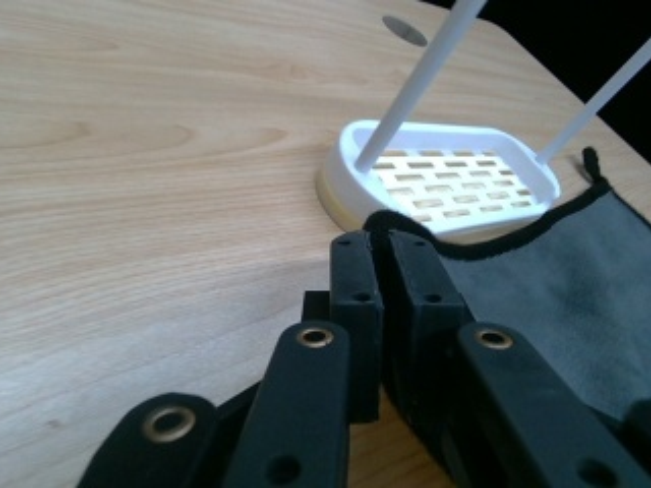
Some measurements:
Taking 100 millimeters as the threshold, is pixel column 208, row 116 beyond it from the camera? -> Yes.
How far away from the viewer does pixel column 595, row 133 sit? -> About 468 millimeters from the camera.
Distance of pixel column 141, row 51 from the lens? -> 226 millimeters or so.
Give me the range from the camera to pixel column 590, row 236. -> Somewhere near 303 millimeters.
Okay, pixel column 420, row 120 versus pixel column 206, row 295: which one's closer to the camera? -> It's pixel column 206, row 295.
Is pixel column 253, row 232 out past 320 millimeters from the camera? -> No.
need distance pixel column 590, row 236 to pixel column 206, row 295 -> The distance is about 272 millimeters.
